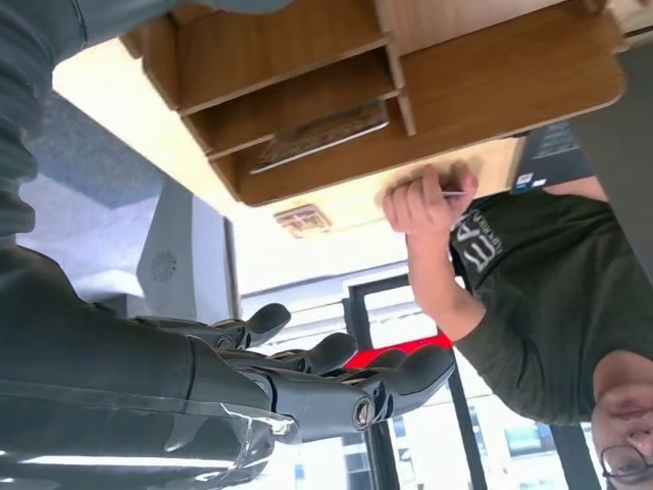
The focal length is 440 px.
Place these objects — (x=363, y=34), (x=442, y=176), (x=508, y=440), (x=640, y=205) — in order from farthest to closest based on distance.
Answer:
(x=508, y=440) > (x=442, y=176) > (x=640, y=205) > (x=363, y=34)

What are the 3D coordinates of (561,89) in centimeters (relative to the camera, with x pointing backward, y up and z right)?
(-20.3, 7.2, 10.9)

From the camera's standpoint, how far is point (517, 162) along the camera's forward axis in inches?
21.06

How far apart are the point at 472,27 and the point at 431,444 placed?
341.3 cm

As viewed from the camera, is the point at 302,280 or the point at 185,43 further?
the point at 302,280

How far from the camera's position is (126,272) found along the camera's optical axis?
2696 mm

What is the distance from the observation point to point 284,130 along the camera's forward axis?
0.687 feet

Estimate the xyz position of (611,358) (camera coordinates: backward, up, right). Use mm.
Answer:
(-766, -202, 506)

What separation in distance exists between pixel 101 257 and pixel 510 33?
8.573 feet

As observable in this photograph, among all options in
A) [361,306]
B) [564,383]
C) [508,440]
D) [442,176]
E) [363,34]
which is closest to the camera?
[363,34]

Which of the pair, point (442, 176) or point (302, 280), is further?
point (302, 280)

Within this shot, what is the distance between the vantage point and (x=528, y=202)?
91.0cm

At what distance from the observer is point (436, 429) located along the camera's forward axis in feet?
10.477

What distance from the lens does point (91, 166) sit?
66.10 inches

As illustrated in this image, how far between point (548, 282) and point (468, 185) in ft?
1.422

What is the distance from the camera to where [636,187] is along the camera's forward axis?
0.309m

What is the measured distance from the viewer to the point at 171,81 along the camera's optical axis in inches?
7.91

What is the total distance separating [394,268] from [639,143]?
3280 mm

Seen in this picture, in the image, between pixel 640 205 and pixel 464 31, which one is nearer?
pixel 464 31

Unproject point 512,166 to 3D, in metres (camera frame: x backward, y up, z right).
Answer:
(-0.553, 0.099, 0.235)

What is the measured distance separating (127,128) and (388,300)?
3537mm

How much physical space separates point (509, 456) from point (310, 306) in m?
1.820

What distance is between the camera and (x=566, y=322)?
81.7 centimetres
